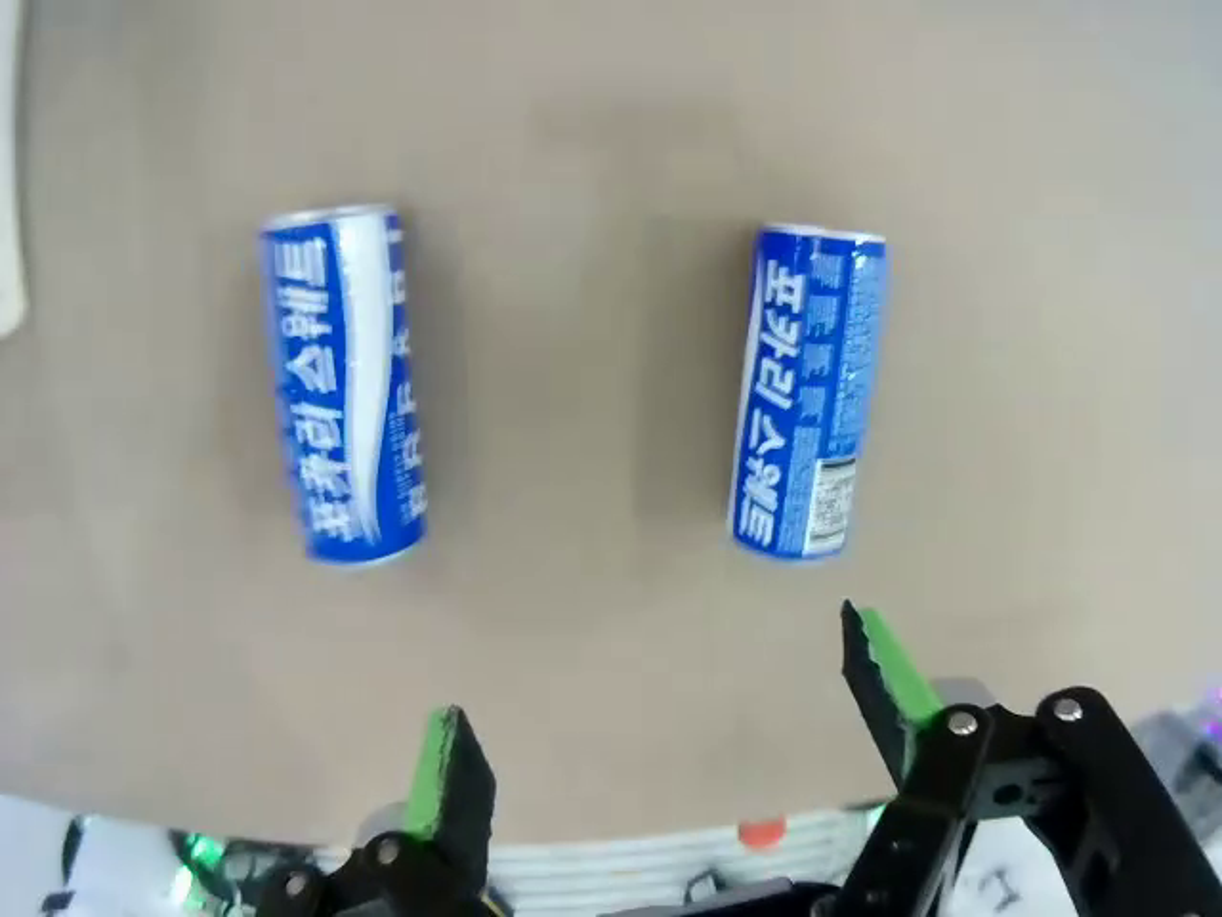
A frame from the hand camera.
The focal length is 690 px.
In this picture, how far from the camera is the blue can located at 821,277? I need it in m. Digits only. 0.227
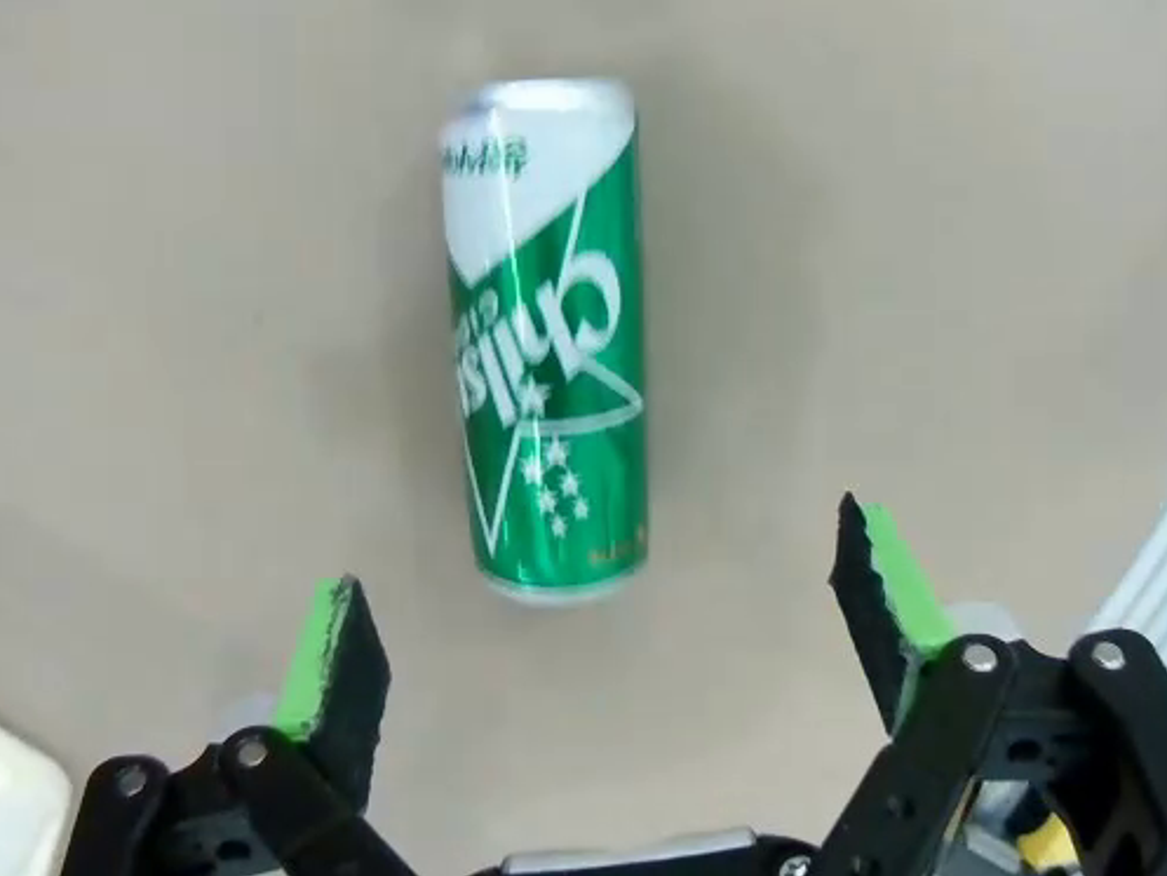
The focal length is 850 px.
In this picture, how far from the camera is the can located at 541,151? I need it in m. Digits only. 0.193
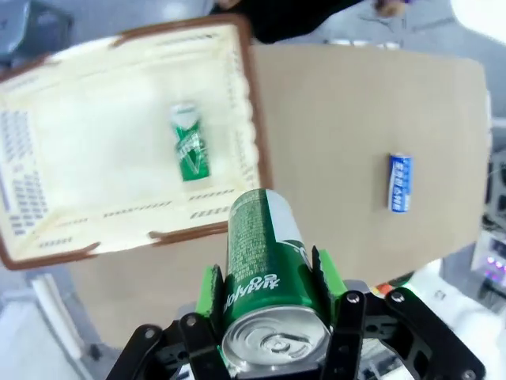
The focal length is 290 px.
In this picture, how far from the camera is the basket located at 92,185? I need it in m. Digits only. 0.469
